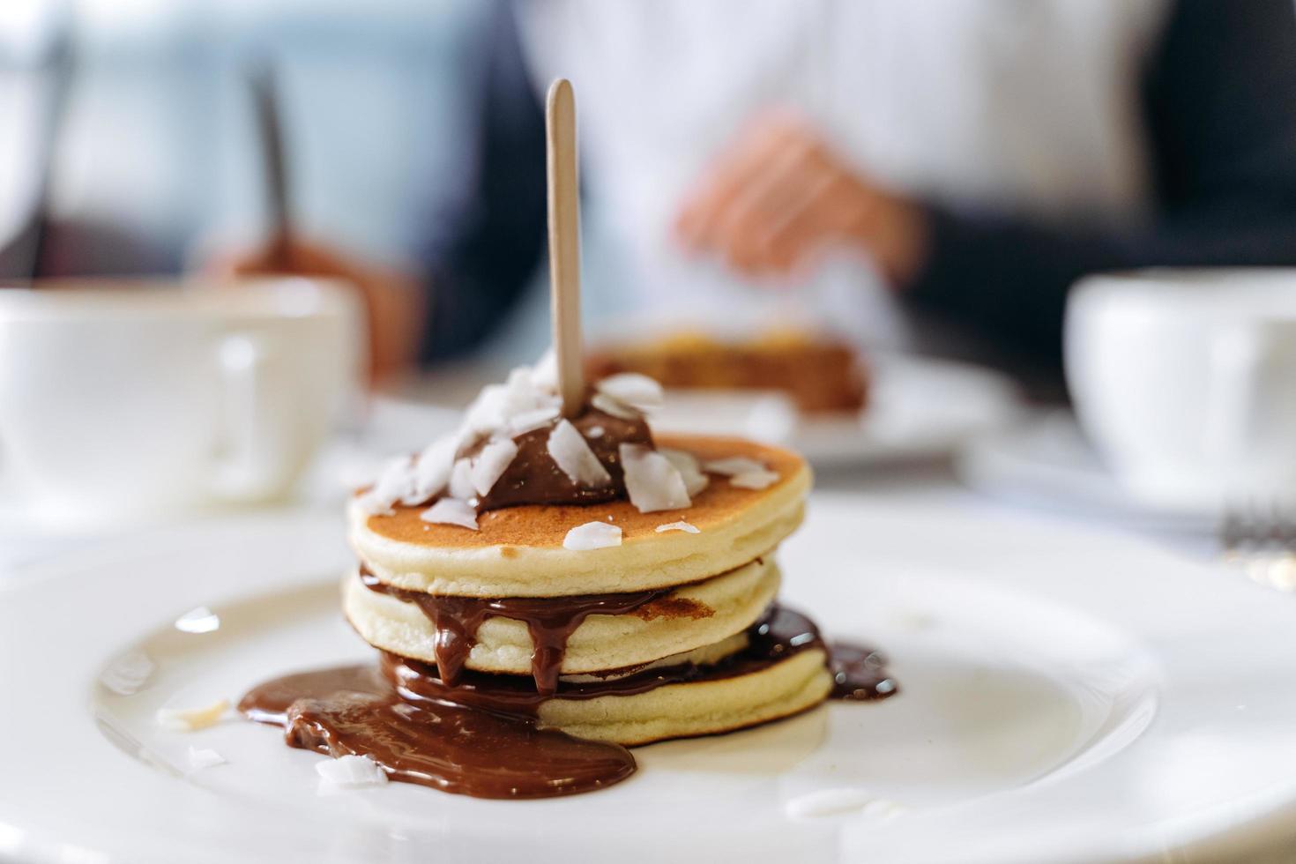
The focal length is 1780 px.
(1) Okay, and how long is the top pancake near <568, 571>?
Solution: approx. 8.0 centimetres
